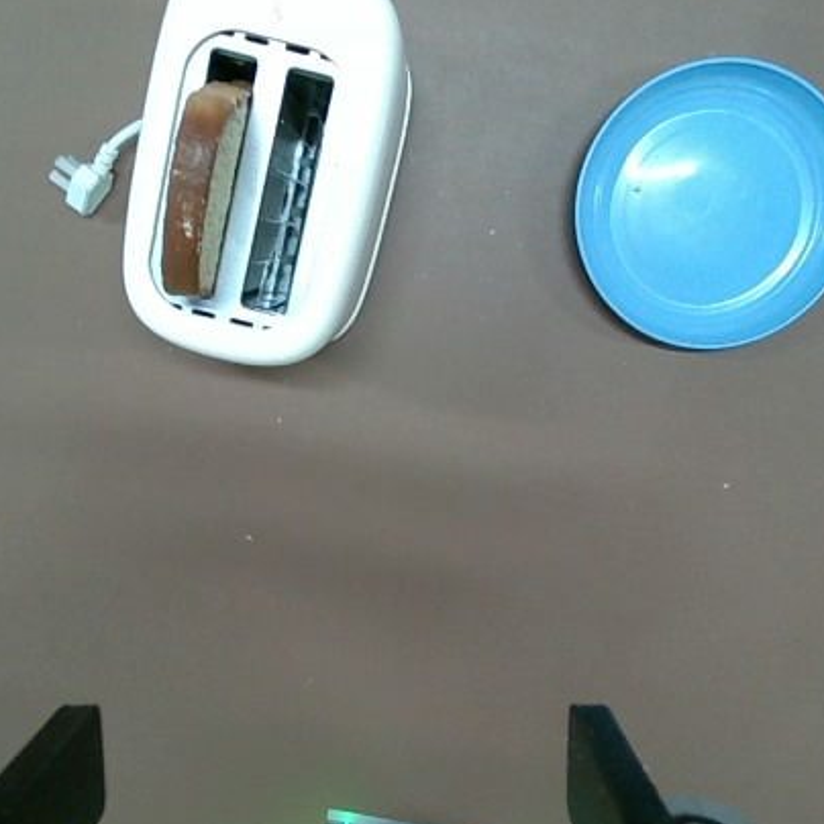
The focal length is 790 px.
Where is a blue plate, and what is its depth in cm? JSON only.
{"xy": [718, 194], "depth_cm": 56.4}
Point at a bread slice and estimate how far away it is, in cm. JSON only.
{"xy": [207, 153], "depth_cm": 36.1}
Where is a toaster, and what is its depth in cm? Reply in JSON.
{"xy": [270, 15], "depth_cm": 40.2}
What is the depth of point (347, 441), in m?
0.618
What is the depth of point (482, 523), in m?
0.629
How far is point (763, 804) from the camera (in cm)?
67.9
